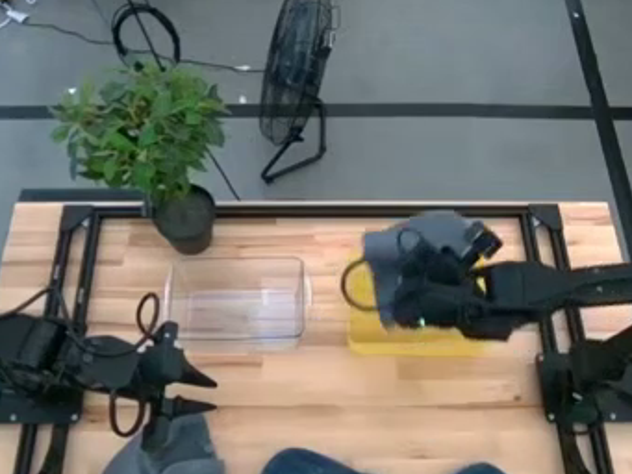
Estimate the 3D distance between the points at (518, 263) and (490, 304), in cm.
5.9
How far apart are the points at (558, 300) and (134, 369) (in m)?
0.538
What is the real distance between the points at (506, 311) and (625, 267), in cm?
14.0
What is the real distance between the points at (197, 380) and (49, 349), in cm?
21.3
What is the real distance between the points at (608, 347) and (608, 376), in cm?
4.9
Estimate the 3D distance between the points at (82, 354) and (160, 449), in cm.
17.3
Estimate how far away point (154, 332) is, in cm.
77.7
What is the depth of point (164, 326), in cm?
84.6
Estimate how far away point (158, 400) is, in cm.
80.6
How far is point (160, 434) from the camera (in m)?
0.757
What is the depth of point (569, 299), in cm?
67.6
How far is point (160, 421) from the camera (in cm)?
76.5
